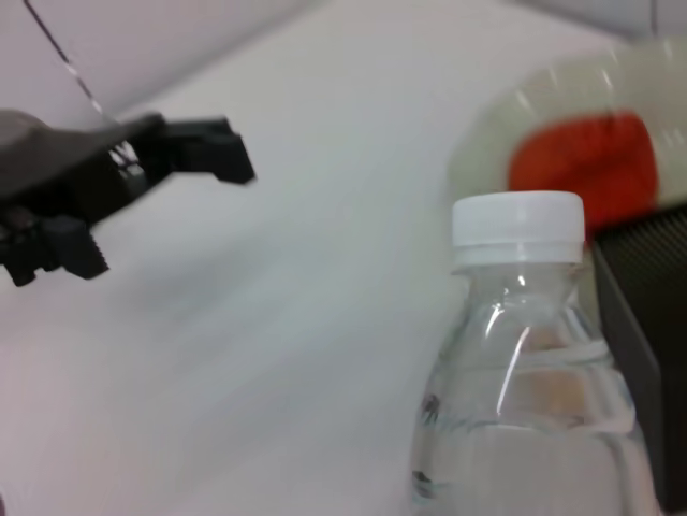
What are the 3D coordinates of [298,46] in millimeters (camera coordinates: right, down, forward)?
(-63, -259, 795)

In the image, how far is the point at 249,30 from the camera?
0.792 metres

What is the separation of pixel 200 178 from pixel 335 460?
1.212 ft

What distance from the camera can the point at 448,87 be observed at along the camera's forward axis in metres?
0.613

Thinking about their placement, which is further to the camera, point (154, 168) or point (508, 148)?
point (508, 148)

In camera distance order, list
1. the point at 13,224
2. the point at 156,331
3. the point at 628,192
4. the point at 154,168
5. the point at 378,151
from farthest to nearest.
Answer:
the point at 378,151 > the point at 156,331 > the point at 628,192 > the point at 154,168 > the point at 13,224

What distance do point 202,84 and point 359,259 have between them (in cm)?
43.7

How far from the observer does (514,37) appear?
642 mm

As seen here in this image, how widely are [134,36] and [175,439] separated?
513mm

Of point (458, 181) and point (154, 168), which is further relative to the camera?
point (458, 181)

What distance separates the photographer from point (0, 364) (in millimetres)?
522

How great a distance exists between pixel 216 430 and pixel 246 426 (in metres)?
0.020

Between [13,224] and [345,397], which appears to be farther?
[345,397]

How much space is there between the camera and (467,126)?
0.557 m

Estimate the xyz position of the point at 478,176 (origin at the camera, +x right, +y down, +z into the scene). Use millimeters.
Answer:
(84, -54, 427)

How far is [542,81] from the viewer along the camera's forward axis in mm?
465

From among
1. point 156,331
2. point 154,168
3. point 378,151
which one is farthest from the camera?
point 378,151

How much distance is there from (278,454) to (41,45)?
560 millimetres

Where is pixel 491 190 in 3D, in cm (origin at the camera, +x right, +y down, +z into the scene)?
(9.1, -4.5, 42.2)

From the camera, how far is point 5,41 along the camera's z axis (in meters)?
0.685

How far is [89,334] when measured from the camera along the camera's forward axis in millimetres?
514

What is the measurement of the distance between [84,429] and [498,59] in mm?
475

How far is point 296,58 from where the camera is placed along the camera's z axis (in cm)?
77.3
